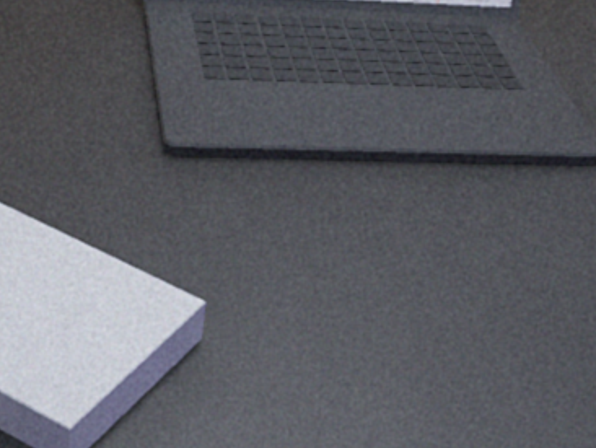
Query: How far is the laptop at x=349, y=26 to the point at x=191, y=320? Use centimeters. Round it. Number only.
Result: 43
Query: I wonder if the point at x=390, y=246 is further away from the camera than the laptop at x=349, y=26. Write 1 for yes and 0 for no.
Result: 0
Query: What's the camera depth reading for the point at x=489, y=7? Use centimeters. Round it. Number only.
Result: 109
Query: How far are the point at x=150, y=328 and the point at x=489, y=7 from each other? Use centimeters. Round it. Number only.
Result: 56
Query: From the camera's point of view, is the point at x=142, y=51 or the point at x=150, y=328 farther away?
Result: point at x=142, y=51
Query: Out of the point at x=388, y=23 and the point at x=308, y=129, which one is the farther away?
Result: point at x=388, y=23
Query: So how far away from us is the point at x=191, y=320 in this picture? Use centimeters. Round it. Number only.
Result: 67
